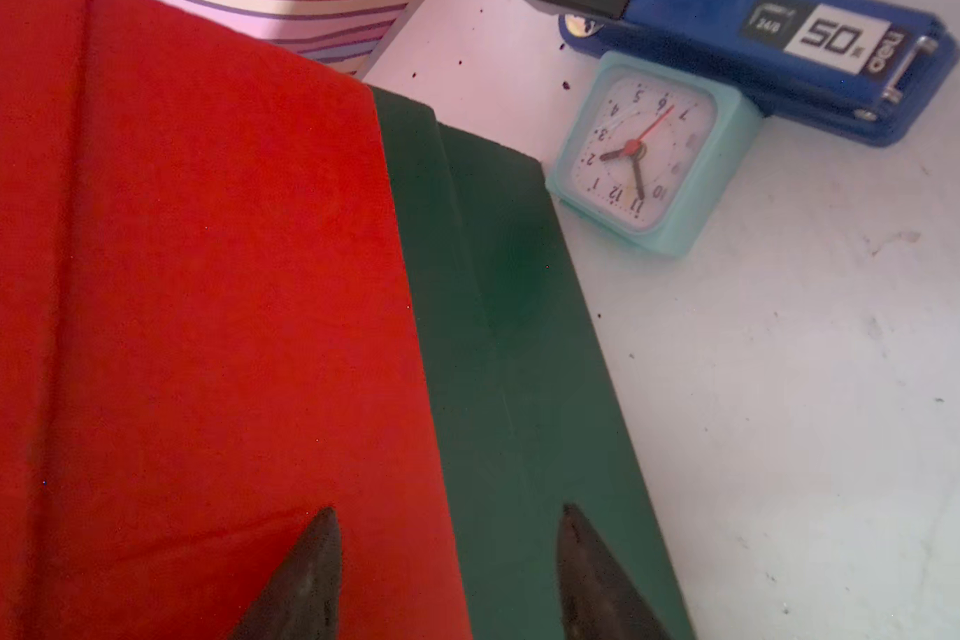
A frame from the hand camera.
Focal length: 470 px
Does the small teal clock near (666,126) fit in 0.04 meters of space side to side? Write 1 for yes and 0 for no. 0
